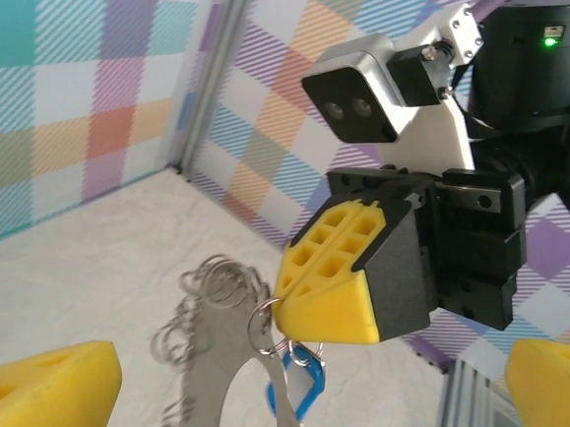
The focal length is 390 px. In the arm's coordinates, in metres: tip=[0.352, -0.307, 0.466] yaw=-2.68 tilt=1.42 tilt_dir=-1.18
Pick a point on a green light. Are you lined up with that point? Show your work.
Green light: pixel (548, 42)
Where the gripper would land if lowered straight down: below the picture
Offset right in the picture ≈ 0.084 m
Offset up in the picture ≈ 0.139 m
Picture right, in the arm's axes = (cos(yaw), sin(yaw)) = (cos(-2.68), sin(-2.68)) = (-0.895, -0.445)
Picture up, in the arm's axes = (-sin(yaw), cos(yaw)) = (0.445, -0.895)
Move = offset right × picture right + offset up × picture up = 0.084 × (-0.895, -0.445) + 0.139 × (0.445, -0.895) = (-0.013, -0.162) m
New position = tip + move = (0.352, -0.307) + (-0.013, -0.162) = (0.339, -0.469) m
Length of the move = √((-0.013)² + (-0.162)²) = 0.163 m
Lined up (within 0.02 m)? 0.163 ≥ 0.02, so no
